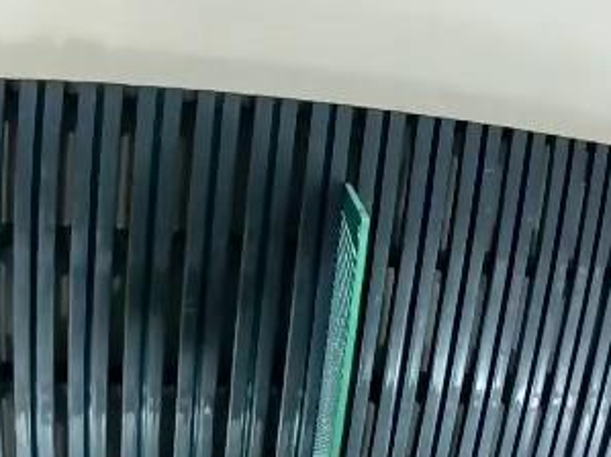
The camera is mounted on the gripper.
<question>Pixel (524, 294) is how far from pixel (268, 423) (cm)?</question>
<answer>9.3</answer>
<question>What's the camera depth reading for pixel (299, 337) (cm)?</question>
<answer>21.6</answer>
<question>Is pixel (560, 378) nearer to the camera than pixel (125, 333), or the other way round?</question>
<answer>pixel (125, 333)</answer>
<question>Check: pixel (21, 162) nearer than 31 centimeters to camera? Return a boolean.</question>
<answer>True</answer>
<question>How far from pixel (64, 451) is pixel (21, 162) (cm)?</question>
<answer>8.9</answer>
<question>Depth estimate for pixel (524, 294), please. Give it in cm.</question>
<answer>23.2</answer>
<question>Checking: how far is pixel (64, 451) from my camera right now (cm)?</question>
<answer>20.8</answer>
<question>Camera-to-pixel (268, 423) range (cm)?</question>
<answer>22.2</answer>
